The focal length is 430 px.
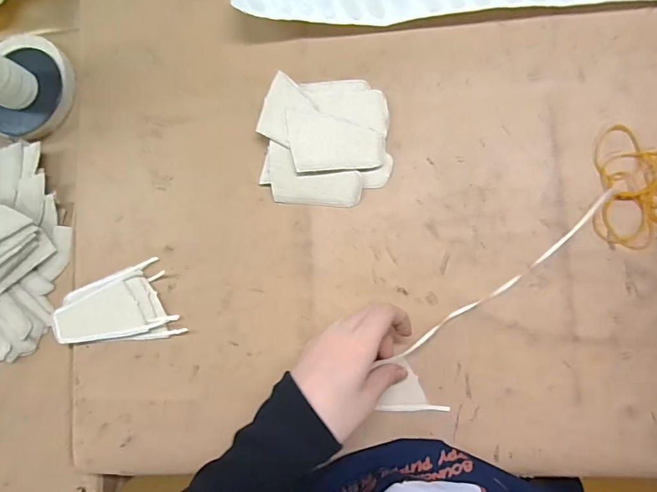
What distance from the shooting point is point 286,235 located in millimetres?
390

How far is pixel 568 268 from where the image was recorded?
1.171 ft

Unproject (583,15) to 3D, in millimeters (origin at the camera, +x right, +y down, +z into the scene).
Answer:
(222, -202, 376)

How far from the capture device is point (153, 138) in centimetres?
41.4

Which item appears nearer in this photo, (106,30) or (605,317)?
(605,317)

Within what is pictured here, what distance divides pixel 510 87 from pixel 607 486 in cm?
113.0

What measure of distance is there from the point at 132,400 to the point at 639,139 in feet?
1.642

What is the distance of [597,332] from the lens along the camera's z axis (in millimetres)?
350

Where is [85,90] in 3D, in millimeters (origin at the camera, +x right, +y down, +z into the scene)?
(-253, -162, 439)

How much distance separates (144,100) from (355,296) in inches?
11.19

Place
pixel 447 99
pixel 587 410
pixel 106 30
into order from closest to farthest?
pixel 587 410 < pixel 447 99 < pixel 106 30

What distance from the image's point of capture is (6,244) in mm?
422

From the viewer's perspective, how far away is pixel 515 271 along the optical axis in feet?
1.189

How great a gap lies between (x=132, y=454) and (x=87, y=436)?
0.154 feet

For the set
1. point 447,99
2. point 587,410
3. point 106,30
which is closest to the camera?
point 587,410

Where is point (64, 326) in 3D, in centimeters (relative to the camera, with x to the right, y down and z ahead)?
(-24.9, 7.6, 39.7)

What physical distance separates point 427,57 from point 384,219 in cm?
15.4

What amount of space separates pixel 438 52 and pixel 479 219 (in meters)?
0.157

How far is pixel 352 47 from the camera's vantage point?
401 mm

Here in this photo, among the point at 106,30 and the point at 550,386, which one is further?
the point at 106,30

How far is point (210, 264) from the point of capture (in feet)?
1.290

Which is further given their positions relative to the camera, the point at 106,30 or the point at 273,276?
the point at 106,30

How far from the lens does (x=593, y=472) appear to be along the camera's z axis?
0.341m
